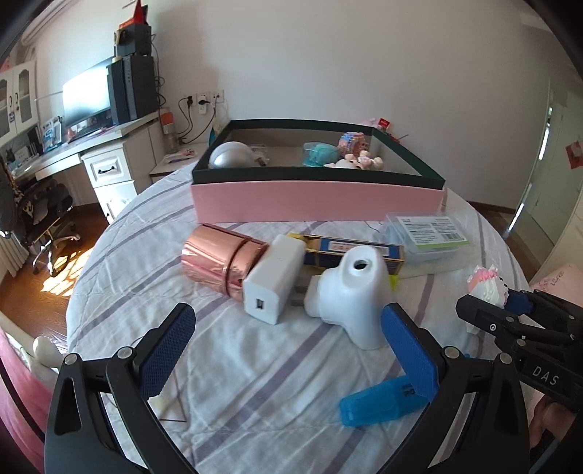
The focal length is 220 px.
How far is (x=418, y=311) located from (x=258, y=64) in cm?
139.4

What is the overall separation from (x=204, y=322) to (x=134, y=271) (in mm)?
89

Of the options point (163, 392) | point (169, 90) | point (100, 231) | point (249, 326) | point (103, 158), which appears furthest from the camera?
point (100, 231)

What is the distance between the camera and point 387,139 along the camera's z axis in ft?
1.105

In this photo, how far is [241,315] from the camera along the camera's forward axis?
14.6 centimetres

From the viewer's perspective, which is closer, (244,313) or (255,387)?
(255,387)

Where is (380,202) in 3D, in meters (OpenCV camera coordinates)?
(0.101, -0.039, 0.222)

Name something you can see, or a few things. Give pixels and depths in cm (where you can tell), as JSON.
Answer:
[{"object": "clear plastic case", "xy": [428, 237]}, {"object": "rose-gold tin", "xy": [218, 261], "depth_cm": 13.8}, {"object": "monitor", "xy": [85, 95]}, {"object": "blue highlighter", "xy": [379, 403], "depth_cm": 8.8}, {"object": "pink storage box", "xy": [317, 198], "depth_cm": 21.6}, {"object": "office chair", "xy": [39, 215]}]

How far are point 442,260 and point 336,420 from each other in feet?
0.599

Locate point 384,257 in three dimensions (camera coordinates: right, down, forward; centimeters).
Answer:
(6.8, 1.2, 14.5)

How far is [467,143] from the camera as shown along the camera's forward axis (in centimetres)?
132.0

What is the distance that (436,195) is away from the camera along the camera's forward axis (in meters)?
0.217

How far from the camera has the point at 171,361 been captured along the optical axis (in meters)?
0.077

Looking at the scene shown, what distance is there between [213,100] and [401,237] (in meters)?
1.366

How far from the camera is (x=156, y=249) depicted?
18.9cm

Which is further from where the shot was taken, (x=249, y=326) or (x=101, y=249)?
(x=101, y=249)

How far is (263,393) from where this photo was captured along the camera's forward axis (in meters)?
0.106

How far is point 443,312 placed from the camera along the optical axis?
146 mm
